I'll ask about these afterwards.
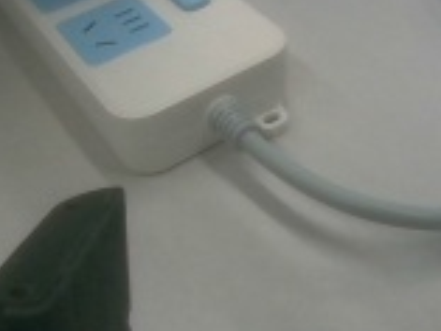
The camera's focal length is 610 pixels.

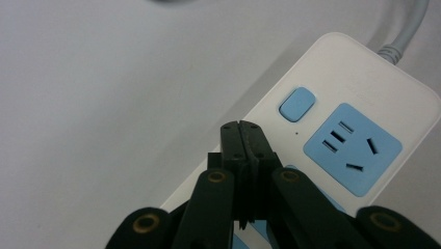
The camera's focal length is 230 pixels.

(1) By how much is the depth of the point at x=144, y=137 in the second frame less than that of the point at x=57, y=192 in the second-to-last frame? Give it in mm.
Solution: 64mm
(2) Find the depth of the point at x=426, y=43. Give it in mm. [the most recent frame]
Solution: 147mm
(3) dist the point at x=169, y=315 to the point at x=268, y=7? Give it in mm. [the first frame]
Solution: 154mm
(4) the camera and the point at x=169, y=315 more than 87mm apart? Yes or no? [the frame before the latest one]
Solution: yes
